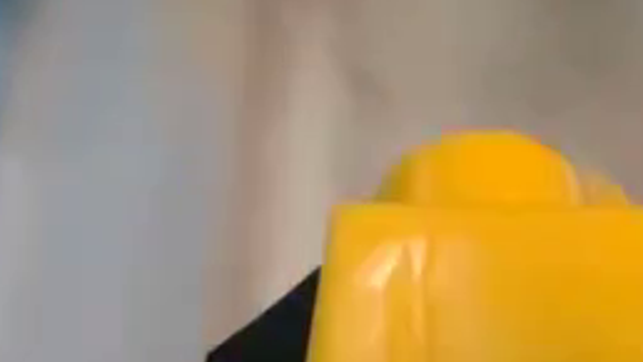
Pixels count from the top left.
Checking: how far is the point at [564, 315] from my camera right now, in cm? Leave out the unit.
6.2

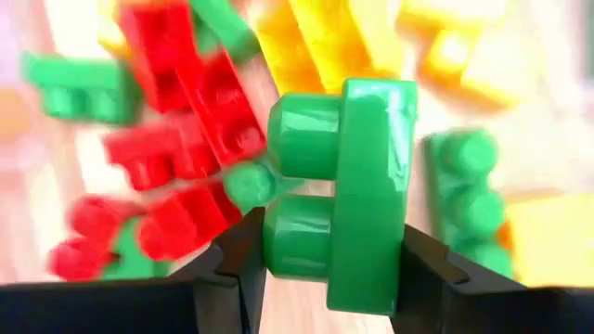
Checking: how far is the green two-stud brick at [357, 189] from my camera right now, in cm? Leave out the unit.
7.9

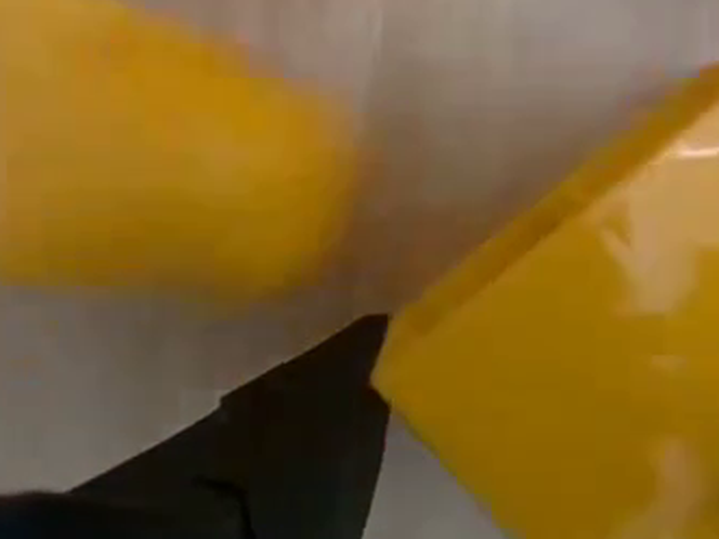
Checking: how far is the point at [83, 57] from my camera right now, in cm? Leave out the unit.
8.2

